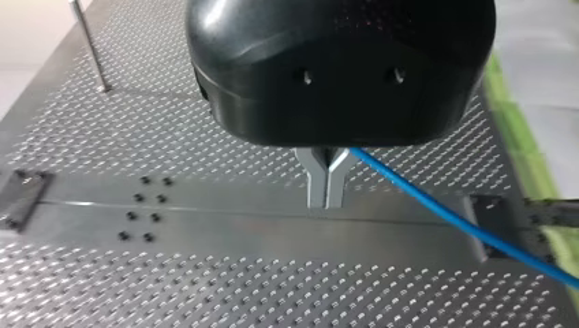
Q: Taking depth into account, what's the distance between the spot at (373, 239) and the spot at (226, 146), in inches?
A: roughly 10.2 inches
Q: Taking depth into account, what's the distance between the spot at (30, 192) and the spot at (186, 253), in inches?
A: roughly 9.2 inches
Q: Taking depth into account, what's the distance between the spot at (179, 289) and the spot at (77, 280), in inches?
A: roughly 4.6 inches
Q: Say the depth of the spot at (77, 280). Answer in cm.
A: roughly 47.3 centimeters
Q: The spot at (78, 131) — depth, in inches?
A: roughly 24.9 inches
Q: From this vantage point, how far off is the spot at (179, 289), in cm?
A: roughly 47.2 centimeters
